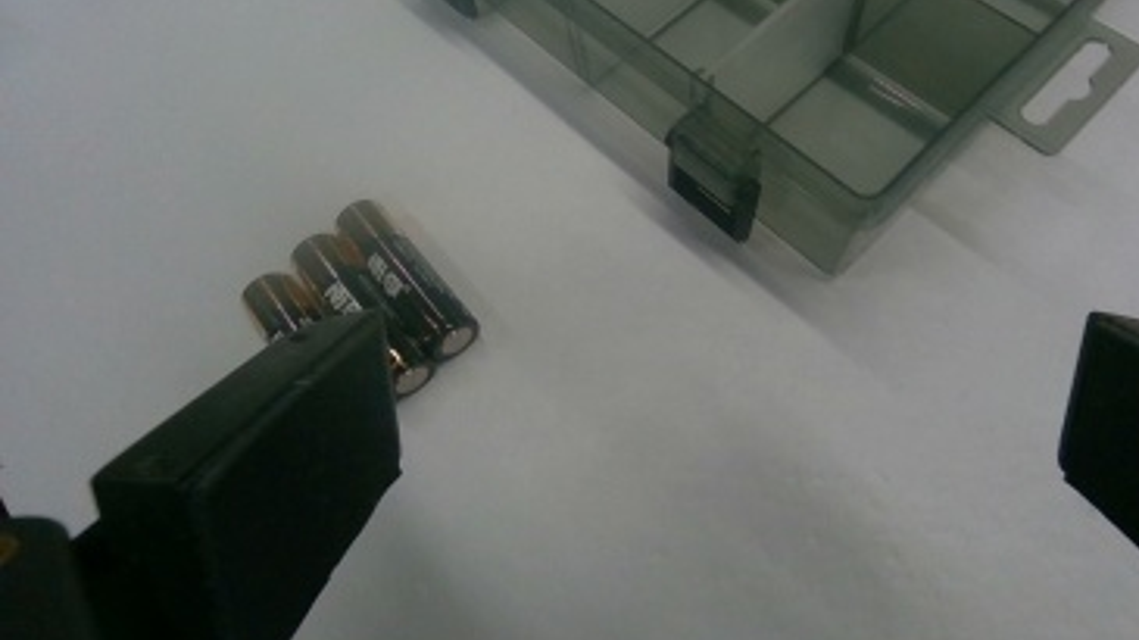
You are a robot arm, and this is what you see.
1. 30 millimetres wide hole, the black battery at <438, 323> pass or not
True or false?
true
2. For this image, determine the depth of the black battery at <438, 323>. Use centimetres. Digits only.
16.9
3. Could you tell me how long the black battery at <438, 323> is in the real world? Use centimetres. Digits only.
5.0
